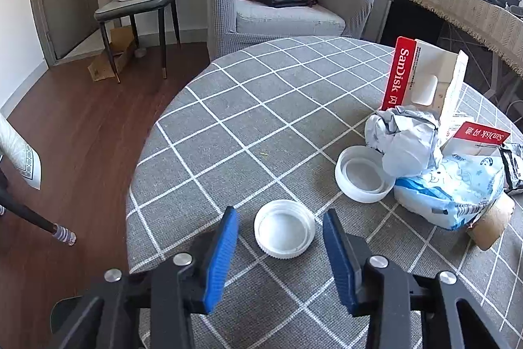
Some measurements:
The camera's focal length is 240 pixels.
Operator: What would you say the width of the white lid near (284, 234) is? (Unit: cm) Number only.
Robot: 3.4
